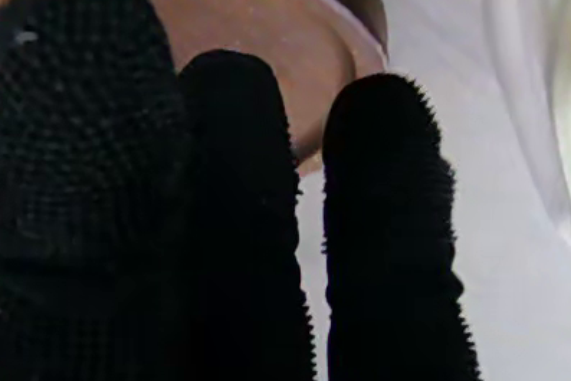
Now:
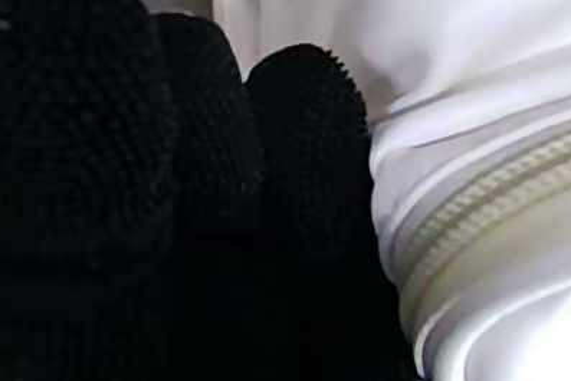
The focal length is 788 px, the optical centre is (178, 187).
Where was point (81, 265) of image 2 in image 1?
on the gripper
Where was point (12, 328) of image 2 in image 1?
on the gripper
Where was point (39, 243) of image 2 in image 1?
on the gripper
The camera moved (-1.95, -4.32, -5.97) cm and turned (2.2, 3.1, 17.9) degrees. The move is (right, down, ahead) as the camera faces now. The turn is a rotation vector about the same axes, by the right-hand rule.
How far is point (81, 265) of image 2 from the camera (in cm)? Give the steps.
Same point in image 1: it moves with the camera, so can't triangulate
Depth ≈ 8.2 cm
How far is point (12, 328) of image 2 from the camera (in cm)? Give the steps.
Same point in image 1: it moves with the camera, so can't triangulate
Depth ≈ 8.4 cm
